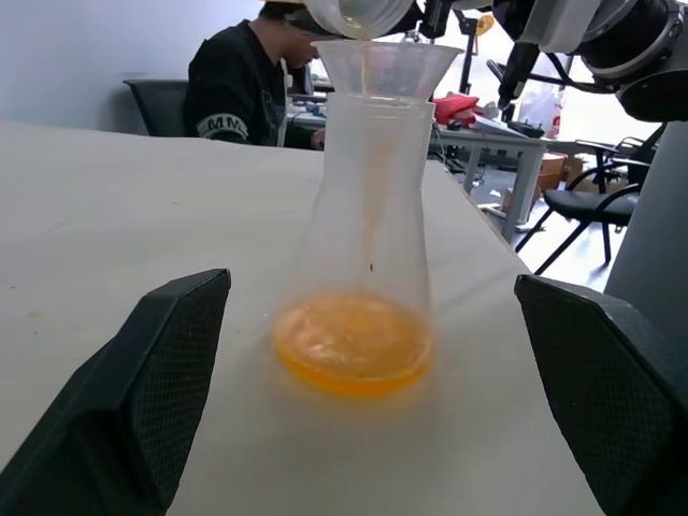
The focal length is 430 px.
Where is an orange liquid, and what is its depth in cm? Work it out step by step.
Pixel: (349, 343)
Edge pixels: (275, 344), (430, 344)
Span in the image = 430 - 275 = 155 px
Real span ≈ 9.0 cm
Depth = focal length · real span / span in the image = 430 · 9.0 / 155 = 25.0 cm
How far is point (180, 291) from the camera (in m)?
0.077
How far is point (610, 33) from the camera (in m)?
0.296
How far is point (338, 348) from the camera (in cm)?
23.1
